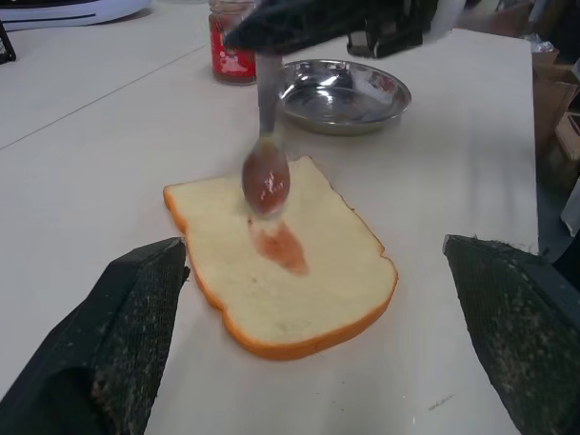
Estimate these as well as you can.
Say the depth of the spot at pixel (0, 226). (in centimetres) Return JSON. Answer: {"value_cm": 22.9}
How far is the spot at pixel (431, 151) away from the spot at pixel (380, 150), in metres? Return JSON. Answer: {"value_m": 0.045}
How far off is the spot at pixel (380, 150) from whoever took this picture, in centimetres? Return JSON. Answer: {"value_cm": 31.8}
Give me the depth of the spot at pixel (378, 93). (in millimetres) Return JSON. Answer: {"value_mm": 372}
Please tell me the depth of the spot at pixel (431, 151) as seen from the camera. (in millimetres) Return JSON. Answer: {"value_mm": 322}
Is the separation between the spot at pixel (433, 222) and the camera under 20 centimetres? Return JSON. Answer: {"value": false}
